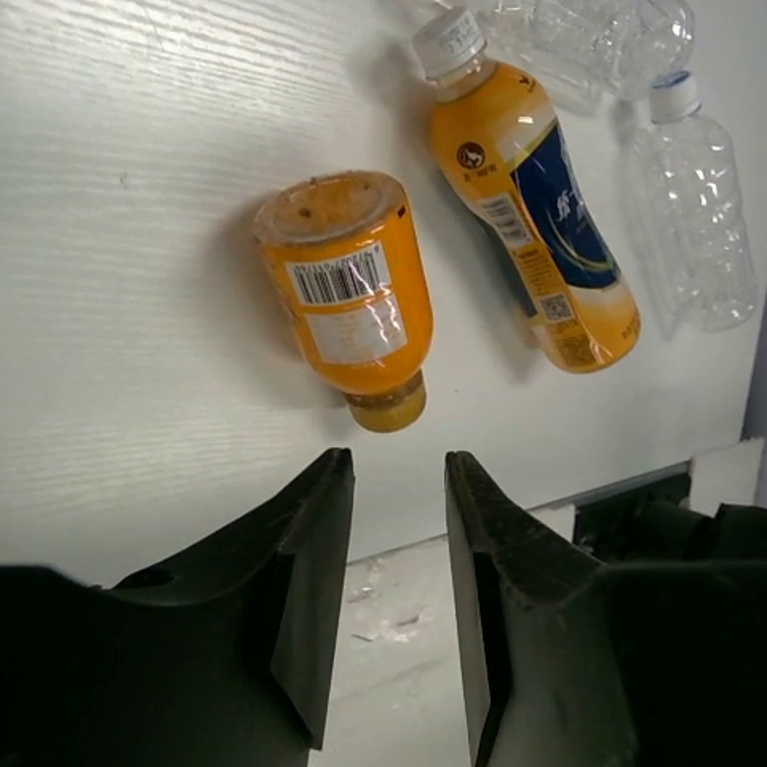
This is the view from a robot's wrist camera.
In real life, the orange-filled bottle at (337, 240) is about 12.1 cm long.
The breadth of the orange-filled bottle at (337, 240) is about 5.8 cm.
